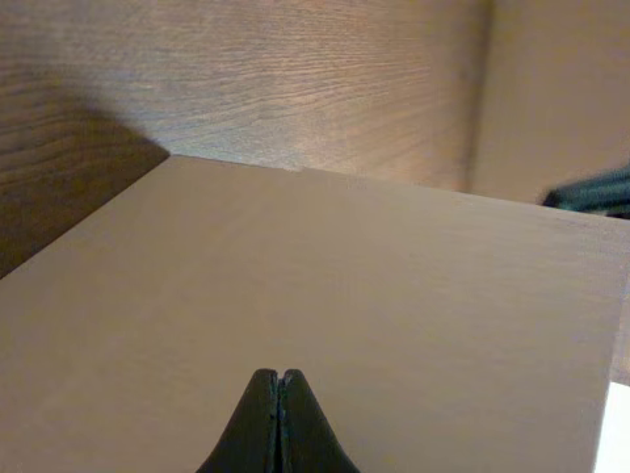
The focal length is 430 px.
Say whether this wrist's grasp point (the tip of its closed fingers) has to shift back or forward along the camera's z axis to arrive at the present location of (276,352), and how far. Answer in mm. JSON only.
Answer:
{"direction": "forward", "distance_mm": 33}

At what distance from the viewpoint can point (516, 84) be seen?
31.95 inches

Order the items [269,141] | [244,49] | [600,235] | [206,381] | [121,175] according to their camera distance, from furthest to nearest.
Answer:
[269,141] > [244,49] > [121,175] > [600,235] > [206,381]

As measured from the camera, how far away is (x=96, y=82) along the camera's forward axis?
21.5 centimetres

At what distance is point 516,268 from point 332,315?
0.204ft

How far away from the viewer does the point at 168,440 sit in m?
0.111

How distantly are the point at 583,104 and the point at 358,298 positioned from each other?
81.3 cm

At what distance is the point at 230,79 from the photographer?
292 mm

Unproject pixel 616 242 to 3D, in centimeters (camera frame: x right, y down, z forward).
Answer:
(9.9, 0.2, 14.7)

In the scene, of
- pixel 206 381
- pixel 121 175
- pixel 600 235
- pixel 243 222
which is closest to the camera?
pixel 206 381

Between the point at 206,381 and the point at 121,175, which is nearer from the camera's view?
the point at 206,381

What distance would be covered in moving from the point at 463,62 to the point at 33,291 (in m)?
0.710

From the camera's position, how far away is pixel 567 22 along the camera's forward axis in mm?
745

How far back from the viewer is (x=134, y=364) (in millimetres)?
132

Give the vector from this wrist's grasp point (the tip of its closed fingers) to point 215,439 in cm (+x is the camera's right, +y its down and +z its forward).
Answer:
(-1.8, 1.9, 1.4)

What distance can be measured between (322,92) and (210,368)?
1.034 ft

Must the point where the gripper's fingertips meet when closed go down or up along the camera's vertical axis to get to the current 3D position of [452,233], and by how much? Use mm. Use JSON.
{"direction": "up", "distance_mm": 35}

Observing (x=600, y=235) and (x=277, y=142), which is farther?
(x=277, y=142)

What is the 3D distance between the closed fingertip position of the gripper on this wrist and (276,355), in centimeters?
3.2

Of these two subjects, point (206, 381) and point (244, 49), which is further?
point (244, 49)

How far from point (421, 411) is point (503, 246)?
7.1 centimetres

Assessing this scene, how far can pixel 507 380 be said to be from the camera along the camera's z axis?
0.369 ft

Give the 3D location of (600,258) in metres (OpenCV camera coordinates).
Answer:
(0.091, 0.007, 0.143)

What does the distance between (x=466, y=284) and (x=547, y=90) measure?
796mm

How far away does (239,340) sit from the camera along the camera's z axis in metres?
0.133

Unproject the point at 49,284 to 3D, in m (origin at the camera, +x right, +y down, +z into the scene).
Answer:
(-0.116, 0.021, 0.177)

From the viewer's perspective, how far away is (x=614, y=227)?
0.154m
